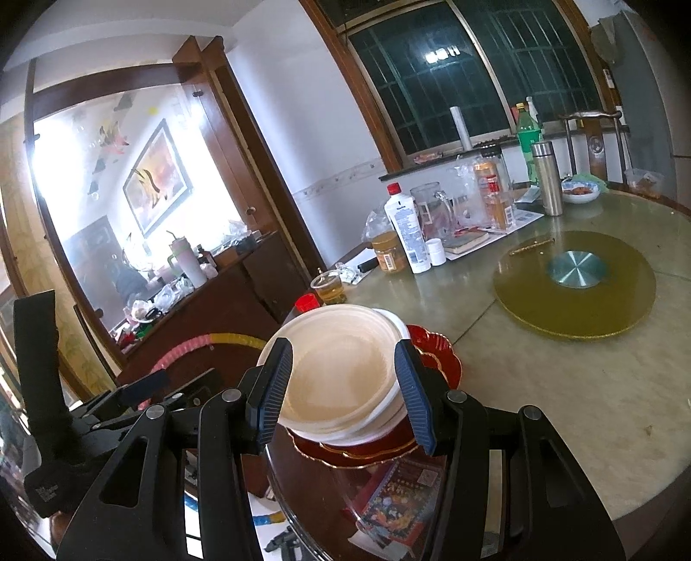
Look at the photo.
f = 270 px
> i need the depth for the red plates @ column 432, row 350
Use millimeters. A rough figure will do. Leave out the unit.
286
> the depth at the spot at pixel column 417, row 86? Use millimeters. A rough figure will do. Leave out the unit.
1407
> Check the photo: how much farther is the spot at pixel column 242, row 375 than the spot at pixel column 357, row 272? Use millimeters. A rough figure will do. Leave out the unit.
351
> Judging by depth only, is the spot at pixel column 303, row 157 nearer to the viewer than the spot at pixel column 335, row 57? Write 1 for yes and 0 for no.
0
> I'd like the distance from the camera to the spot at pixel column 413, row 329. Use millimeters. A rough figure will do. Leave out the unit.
315
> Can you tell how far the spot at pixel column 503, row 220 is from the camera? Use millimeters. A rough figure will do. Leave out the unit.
527
